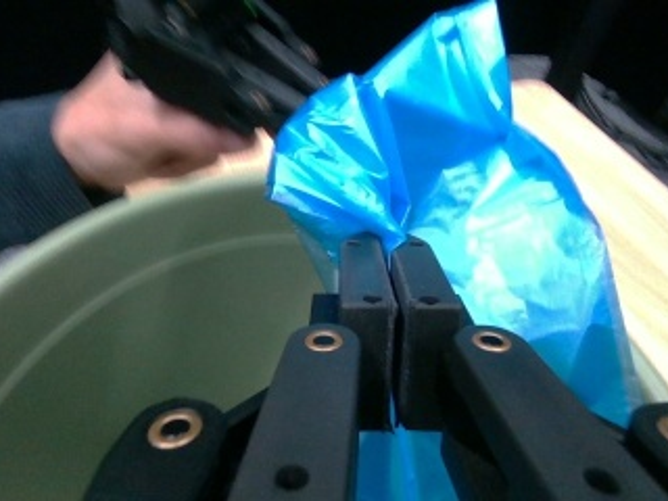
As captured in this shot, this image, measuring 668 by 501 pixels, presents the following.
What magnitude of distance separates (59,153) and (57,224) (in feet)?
0.14

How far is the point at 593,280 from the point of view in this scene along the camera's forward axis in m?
0.11

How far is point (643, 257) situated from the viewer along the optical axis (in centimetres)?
40.5

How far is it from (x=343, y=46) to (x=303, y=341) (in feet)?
4.61

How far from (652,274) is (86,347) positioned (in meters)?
0.43

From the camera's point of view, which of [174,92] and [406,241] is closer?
[406,241]

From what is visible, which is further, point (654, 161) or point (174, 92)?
point (654, 161)

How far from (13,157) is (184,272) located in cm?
12.7

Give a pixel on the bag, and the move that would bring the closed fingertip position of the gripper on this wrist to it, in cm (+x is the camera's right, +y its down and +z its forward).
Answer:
(437, 136), offset (2.3, -4.2, 2.8)

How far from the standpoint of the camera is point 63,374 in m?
0.17

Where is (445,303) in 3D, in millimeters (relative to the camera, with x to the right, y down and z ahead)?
(19, 9, 77)

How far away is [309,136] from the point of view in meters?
0.12

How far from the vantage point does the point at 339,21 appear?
1280 millimetres

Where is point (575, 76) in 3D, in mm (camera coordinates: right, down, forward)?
(738, -534, 1376)

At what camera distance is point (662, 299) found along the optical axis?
1.235ft

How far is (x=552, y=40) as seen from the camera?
1.53 metres

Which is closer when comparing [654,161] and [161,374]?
[161,374]

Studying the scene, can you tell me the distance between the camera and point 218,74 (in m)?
0.18
